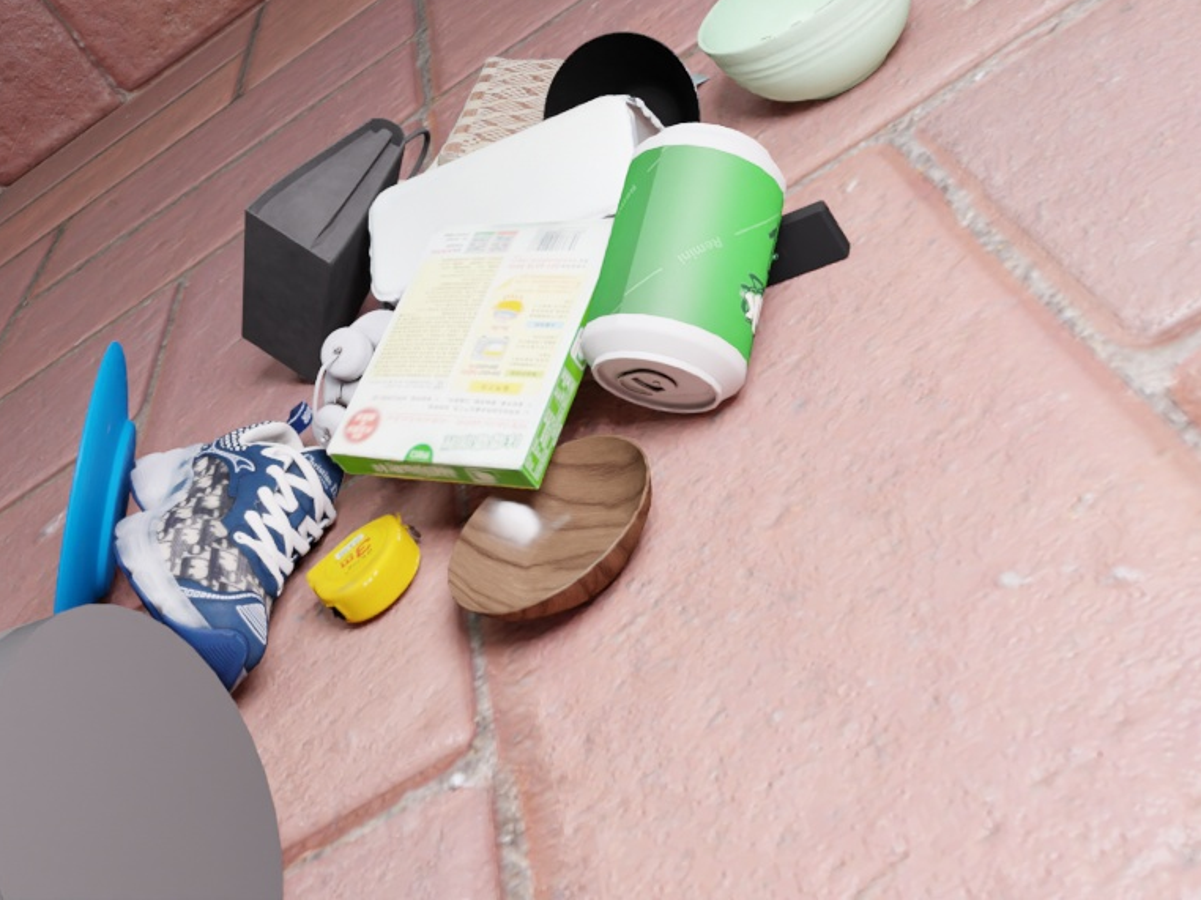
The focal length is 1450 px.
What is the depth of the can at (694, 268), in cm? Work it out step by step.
Opposite edges: (724, 126), (653, 410)
Actual size parallel to the image plane: about 15.7 cm
Size in the image = sqrt((724 - 653)^2 + (410 - 126)^2) = 293 px
Distance = focal length * actual size / size in the image = 1450 * 15.7 / 293 = 77.7 cm
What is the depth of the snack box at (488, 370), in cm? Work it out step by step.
Opposite edges: (328, 452), (611, 219)
Actual size parallel to the image plane: about 20.6 cm
Size in the image = sqrt((611 - 328)^2 + (452 - 219)^2) = 367 px
Distance = focal length * actual size / size in the image = 1450 * 20.6 / 367 = 81.4 cm
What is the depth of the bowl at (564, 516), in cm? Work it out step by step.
Opposite edges: (458, 605), (649, 467)
Actual size parallel to the image plane: about 11.8 cm
Size in the image = sqrt((649 - 458)^2 + (605 - 467)^2) = 236 px
Distance = focal length * actual size / size in the image = 1450 * 11.8 / 236 = 72.5 cm
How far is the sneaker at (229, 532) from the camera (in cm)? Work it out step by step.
Opposite edges: (306, 405), (184, 640)
Actual size parallel to the image plane: about 16.4 cm
Size in the image = sqrt((306 - 184)^2 + (640 - 405)^2) = 265 px
Distance = focal length * actual size / size in the image = 1450 * 16.4 / 265 = 89.7 cm
